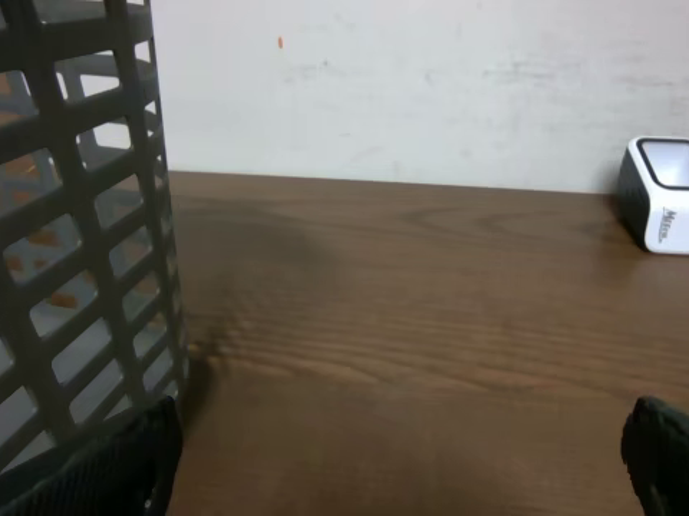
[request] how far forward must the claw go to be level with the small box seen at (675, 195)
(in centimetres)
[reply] 35.1 centimetres.
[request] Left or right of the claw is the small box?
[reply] Right.
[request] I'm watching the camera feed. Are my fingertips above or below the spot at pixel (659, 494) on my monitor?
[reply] Above.
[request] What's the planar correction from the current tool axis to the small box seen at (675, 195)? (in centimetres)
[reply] 26.1 centimetres to the right, 6.7 centimetres down.
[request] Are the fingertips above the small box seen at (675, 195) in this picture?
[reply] No.
